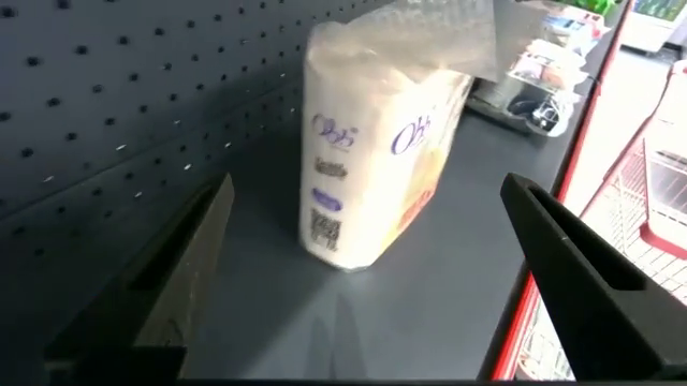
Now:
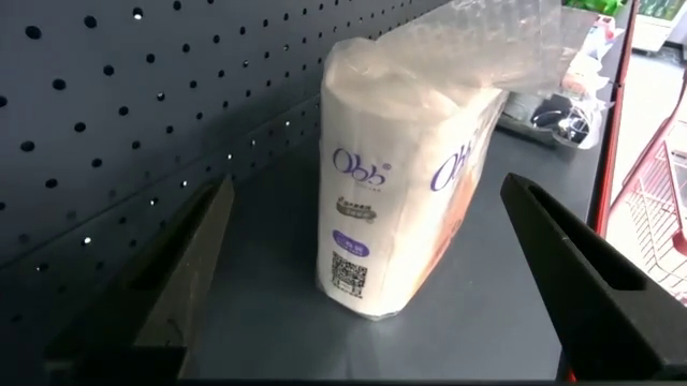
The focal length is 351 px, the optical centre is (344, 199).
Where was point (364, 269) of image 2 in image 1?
[337, 223]
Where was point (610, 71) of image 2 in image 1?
[593, 67]
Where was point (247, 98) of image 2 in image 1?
[243, 73]
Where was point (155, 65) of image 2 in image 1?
[162, 39]
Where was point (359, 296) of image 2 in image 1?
[333, 249]
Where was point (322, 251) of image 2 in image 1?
[303, 209]
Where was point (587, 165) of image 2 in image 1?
[555, 152]
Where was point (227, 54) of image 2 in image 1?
[226, 31]
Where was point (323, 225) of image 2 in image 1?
[304, 185]
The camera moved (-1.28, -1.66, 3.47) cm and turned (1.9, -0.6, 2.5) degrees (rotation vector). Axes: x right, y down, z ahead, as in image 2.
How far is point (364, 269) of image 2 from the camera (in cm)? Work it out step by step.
In image 1: (337, 223)
Lens distortion: small
Without the rotation = (337, 223) rotated by (-1.9, 0.6, -2.5) degrees = (342, 235)
Parallax in y = 235 - 269 = -34 px
Pixels from centre = 235 - 199 = 36 px
Depth = (focal length × move down - pixels from centre × move ahead) / parallax = (351 × (-1.66) - 36 × 3.47) / (-34) = (-582.66 - 124.92) / (-34) = -707.58 / (-34) = 20.8 cm
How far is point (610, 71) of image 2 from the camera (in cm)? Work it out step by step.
In image 1: (593, 67)
Lens distortion: small
Without the rotation = (593, 67) rotated by (-1.9, 0.6, -2.5) degrees = (590, 69)
Parallax in x = 590 - 610 = -20 px
Pixels from centre = 590 - 344 = 246 px
Depth = (focal length × move right - pixels from centre × move ahead) / parallax = (351 × (-1.28) - 246 × 3.47) / (-20) = (-449.28 - 853.62) / (-20) = -1302.9 / (-20) = 65.1 cm
